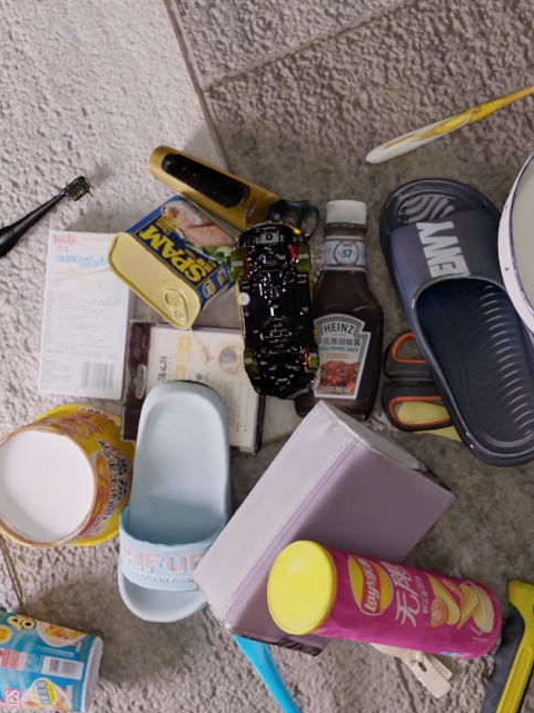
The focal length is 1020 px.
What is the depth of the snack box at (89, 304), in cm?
97.2
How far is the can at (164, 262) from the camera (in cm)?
91.8
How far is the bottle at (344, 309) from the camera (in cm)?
91.5
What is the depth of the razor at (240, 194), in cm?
92.6
